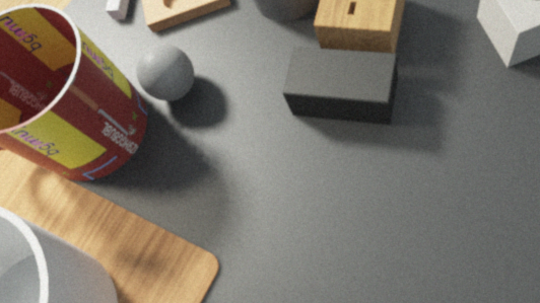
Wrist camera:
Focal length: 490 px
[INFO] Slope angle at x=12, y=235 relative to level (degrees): 84
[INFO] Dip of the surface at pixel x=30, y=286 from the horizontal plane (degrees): 0
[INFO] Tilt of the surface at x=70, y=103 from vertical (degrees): 0
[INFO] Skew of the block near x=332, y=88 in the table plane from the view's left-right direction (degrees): 13
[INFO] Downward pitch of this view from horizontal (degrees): 62
